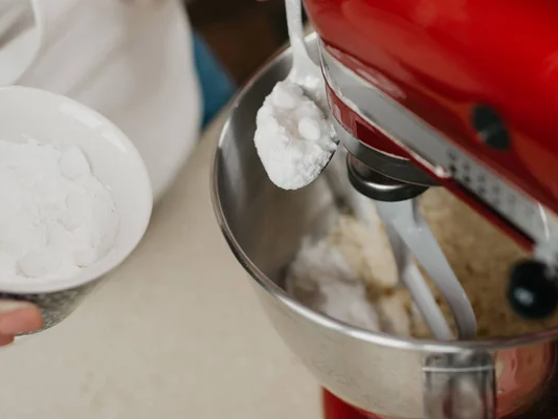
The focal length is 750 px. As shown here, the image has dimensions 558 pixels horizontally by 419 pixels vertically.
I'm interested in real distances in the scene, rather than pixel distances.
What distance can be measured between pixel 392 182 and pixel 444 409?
12 cm

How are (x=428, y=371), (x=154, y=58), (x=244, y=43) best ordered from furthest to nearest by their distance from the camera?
(x=244, y=43), (x=154, y=58), (x=428, y=371)

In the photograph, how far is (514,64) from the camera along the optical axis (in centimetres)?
28

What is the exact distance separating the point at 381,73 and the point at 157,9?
0.45 m

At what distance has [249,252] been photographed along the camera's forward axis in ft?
1.75

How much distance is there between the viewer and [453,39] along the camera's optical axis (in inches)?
11.4

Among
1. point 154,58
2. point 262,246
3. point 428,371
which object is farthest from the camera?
point 154,58

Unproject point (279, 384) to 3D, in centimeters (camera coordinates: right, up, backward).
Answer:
(0, -13, -56)

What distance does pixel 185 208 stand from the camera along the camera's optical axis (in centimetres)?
68

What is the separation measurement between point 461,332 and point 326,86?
179mm

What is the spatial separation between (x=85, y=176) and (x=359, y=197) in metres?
0.24

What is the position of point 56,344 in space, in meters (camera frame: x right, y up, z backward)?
(-0.18, -0.11, -0.61)

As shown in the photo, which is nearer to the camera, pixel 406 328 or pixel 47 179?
pixel 47 179

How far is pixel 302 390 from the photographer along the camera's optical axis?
1.82ft

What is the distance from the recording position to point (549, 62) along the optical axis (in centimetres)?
27

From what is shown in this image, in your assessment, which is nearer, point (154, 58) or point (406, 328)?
point (406, 328)

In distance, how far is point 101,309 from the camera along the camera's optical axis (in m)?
0.62

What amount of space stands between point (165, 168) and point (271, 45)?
712mm

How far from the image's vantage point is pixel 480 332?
545 mm

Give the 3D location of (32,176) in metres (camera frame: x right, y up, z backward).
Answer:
(-0.16, 0.02, -0.47)

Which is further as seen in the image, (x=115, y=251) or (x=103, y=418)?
(x=103, y=418)

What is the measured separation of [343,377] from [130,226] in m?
0.15

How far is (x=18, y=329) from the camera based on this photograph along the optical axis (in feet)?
1.32
